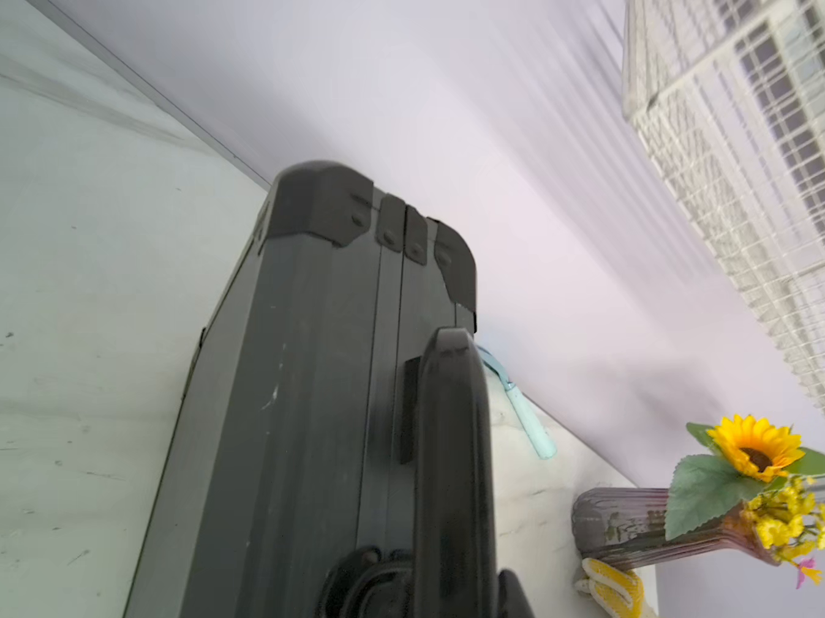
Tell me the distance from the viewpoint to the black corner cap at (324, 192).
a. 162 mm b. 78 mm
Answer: a. 162 mm
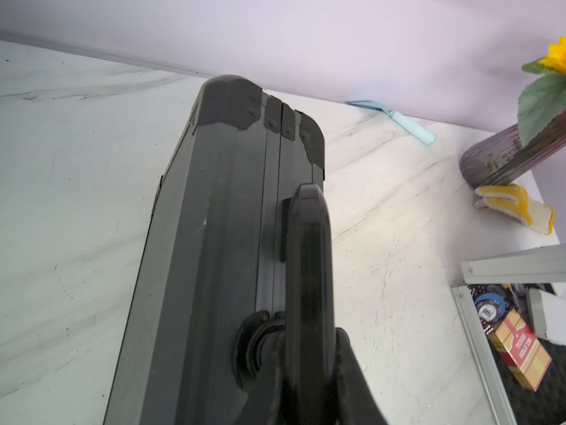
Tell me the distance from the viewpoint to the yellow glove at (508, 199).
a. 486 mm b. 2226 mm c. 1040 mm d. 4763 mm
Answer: a. 486 mm
